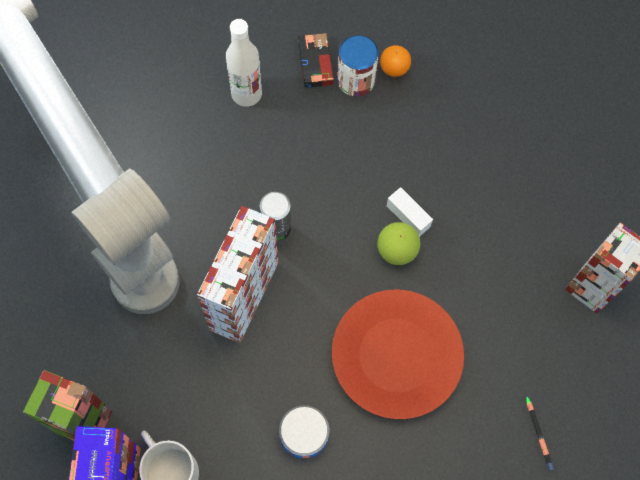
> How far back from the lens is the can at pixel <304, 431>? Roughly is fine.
1.6 metres
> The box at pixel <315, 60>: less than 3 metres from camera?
yep
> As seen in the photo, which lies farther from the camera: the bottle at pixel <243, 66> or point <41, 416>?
the bottle at pixel <243, 66>
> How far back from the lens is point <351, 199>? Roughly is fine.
1.8 metres
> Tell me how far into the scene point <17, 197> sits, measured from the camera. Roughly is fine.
1.8 metres
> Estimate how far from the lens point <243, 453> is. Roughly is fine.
1.6 metres
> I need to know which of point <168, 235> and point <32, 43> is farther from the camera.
point <168, 235>
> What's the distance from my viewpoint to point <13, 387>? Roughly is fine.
1.6 metres
